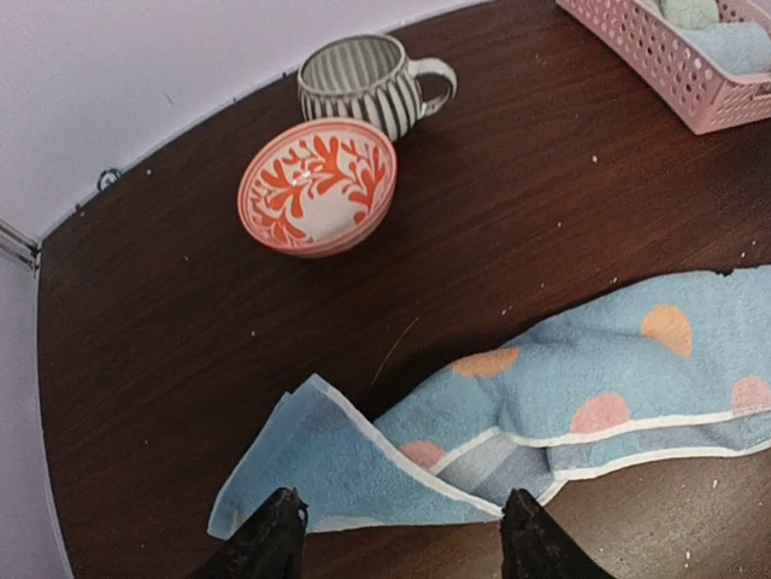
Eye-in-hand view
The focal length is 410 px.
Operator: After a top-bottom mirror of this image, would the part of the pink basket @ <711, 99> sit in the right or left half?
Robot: right
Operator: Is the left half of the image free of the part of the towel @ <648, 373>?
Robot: yes
